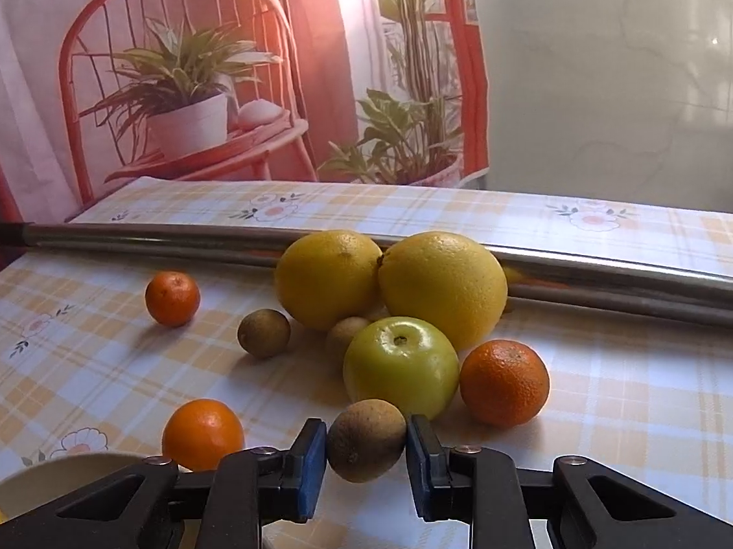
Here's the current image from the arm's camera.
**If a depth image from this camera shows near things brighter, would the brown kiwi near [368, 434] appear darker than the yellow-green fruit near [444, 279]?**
No.

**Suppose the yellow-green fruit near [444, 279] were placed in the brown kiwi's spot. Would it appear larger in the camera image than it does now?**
Yes.

